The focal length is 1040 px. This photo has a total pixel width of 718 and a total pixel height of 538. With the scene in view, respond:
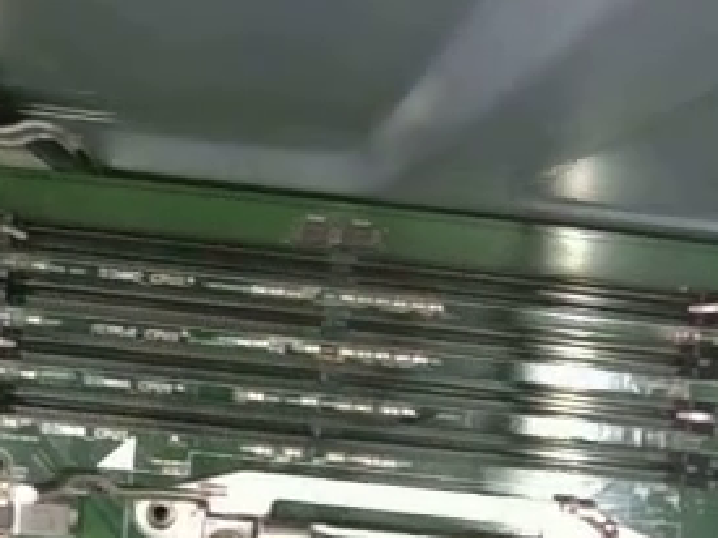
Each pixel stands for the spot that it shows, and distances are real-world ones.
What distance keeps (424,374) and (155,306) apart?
53 mm

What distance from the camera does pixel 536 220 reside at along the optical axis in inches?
8.26

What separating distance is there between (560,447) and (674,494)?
26mm

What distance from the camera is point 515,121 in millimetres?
148

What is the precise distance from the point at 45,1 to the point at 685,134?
8.6cm

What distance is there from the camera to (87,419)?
19.1 centimetres

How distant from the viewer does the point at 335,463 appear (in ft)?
0.652

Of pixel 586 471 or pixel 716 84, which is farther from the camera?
pixel 586 471

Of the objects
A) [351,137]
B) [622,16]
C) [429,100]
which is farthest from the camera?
[351,137]

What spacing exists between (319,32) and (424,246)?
8.6cm

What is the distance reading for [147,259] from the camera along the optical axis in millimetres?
195

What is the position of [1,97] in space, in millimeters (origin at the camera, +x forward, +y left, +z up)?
(166, 59, 28)

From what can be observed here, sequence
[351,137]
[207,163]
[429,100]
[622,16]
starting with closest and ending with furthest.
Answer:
1. [622,16]
2. [429,100]
3. [351,137]
4. [207,163]

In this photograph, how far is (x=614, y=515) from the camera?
8.18 inches

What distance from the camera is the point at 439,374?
203 mm

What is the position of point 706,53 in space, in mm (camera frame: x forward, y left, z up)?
(117, -36, 22)

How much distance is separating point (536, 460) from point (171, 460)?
0.071m

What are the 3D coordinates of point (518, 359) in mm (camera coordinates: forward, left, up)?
(206, -30, -18)

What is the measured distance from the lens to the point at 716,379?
20.6 centimetres

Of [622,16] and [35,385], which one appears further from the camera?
[35,385]

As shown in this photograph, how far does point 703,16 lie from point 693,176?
69 millimetres

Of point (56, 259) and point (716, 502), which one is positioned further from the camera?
point (716, 502)

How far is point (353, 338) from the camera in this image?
0.201 m
